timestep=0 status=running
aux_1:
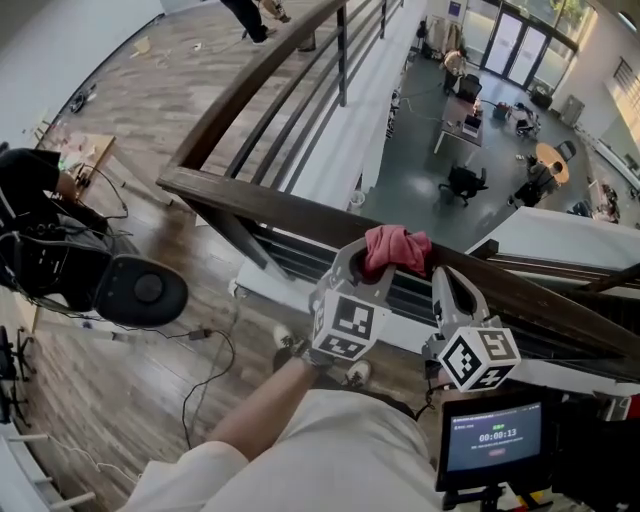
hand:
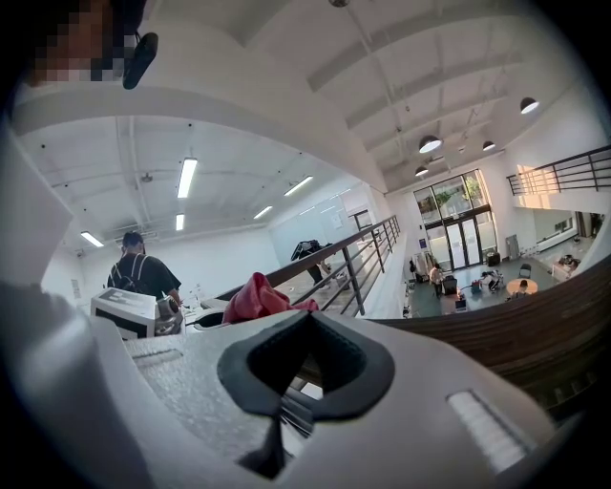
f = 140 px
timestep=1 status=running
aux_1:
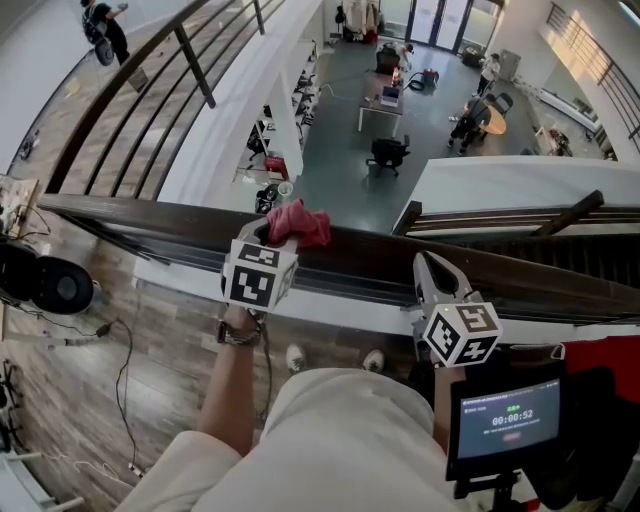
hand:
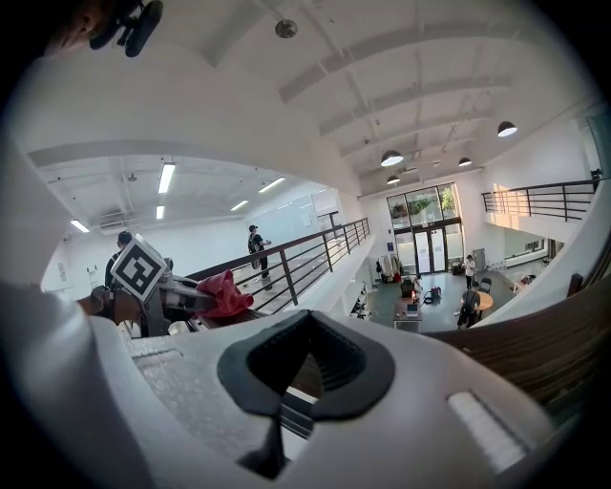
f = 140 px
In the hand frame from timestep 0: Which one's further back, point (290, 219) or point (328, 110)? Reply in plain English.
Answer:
Point (290, 219) is further away.
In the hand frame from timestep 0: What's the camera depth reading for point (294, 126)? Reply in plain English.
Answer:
1.16m, roughly.
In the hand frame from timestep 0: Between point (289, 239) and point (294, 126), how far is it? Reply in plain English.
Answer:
Around 5.23m.
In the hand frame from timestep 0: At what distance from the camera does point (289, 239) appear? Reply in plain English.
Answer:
Estimated at 6.23m.
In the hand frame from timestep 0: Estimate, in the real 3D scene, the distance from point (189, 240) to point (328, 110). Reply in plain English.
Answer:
About 5.93m, straight-line.
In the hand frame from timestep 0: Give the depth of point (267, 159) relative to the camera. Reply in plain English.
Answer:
3.59m from the camera.
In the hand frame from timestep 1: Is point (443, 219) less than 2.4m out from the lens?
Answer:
No
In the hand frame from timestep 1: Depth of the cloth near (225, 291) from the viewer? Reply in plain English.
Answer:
0.23m or so.
